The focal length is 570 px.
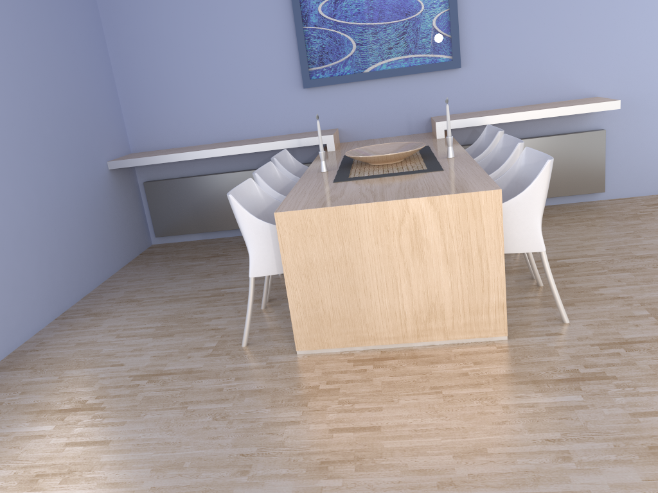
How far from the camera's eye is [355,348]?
9.00ft

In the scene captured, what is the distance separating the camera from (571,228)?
410 centimetres

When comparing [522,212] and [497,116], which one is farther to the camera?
[497,116]

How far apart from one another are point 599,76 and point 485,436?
3.50m

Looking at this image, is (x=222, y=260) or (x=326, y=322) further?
(x=222, y=260)

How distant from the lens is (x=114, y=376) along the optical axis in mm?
2809

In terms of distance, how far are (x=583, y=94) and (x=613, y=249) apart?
152 centimetres

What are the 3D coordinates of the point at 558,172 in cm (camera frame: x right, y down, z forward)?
(185, -60, 460)

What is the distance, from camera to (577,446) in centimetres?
190

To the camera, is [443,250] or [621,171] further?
[621,171]

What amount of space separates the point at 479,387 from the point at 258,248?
1.21m

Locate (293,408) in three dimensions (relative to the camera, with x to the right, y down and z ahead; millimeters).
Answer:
(-143, 664, 2331)

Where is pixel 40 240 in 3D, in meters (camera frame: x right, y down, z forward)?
(-1.83, -0.04, 3.62)

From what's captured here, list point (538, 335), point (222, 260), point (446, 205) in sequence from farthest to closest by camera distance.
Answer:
1. point (222, 260)
2. point (538, 335)
3. point (446, 205)

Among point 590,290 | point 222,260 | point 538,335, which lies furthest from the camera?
point 222,260

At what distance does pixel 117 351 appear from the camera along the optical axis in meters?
3.09

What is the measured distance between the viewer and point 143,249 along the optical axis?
5.03 metres

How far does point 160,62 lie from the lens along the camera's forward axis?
4717mm

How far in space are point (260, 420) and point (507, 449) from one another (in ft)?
3.10

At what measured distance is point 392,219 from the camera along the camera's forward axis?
2.53m

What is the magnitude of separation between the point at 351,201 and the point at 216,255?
2.29 m

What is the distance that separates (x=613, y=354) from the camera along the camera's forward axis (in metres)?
2.41

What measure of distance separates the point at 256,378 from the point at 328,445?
64 cm
